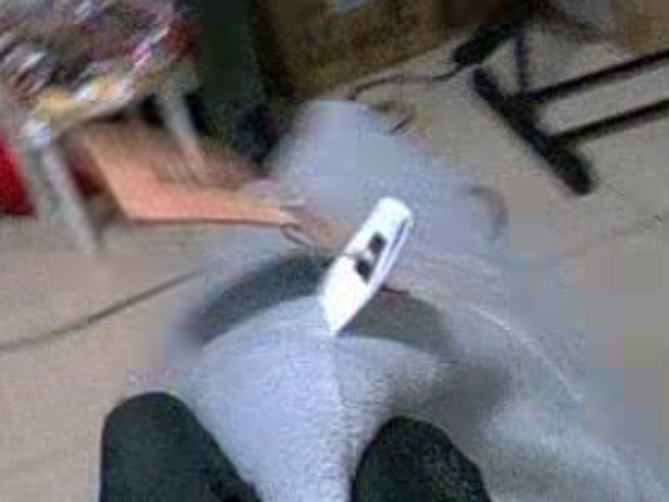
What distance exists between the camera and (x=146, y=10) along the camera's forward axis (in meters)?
1.317

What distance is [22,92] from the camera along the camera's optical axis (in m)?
1.317

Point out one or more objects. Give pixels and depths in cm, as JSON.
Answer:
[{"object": "grey pillow", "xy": [488, 421], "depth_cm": 11.1}, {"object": "small white tag", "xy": [361, 264], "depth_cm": 10.9}]

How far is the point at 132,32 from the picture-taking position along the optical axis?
4.310 feet

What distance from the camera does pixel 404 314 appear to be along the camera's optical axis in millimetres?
109

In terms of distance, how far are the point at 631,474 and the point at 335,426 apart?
6.1 cm

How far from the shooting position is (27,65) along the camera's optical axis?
1303 millimetres

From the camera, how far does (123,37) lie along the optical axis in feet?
4.296

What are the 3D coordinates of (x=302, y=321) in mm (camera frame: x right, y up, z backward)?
(-3, -7, -96)

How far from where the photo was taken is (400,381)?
93mm

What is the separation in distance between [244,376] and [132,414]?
1.1 centimetres

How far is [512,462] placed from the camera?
111mm

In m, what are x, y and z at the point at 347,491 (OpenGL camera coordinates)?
(0.001, -0.018, -0.074)

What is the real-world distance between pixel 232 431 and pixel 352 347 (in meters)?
0.014
